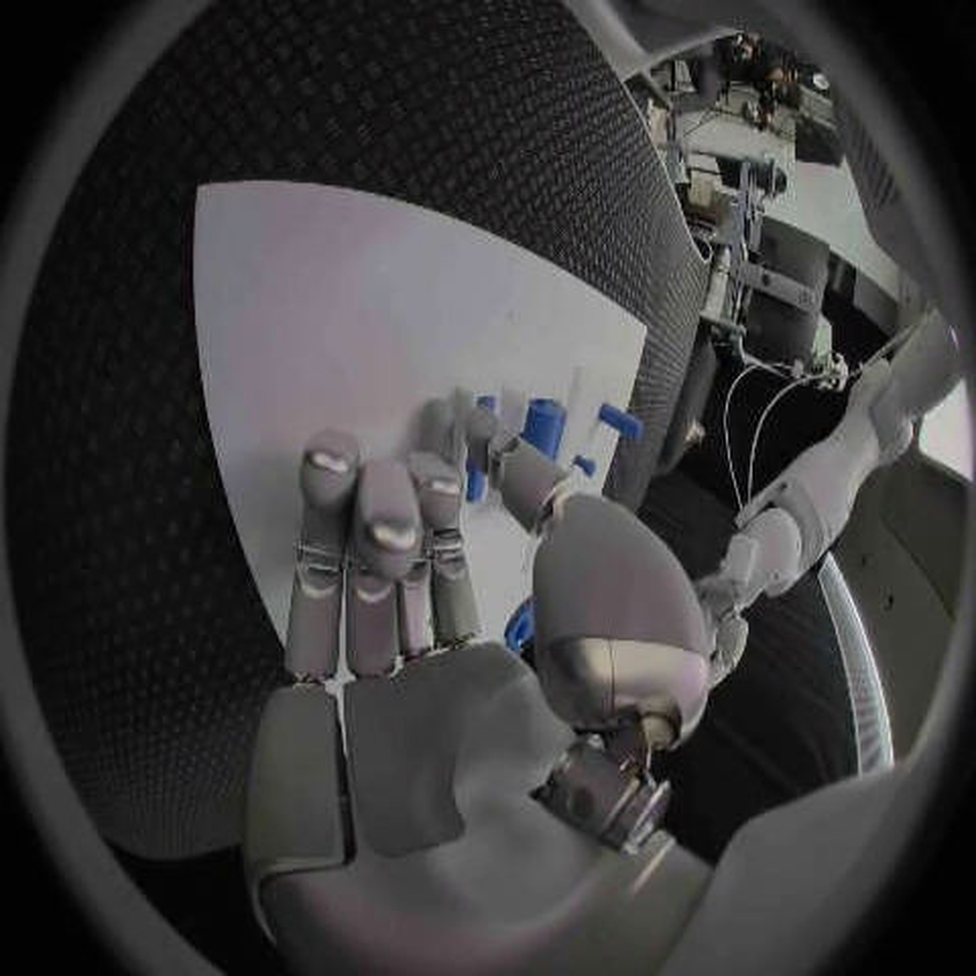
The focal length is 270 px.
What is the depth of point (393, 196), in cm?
8.1
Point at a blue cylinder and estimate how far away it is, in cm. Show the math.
Pixel: (547, 417)
Edges: (524, 422), (562, 431)
Size in the image = √((562 − 524)² + (431 − 422)²) = 39 px
Actual size ≈ 2.3 cm
Depth = focal length × actual size / size in the image = 270 × 2.3 / 39 = 15.9 cm
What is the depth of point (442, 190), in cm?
9.0
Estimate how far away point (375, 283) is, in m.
0.089
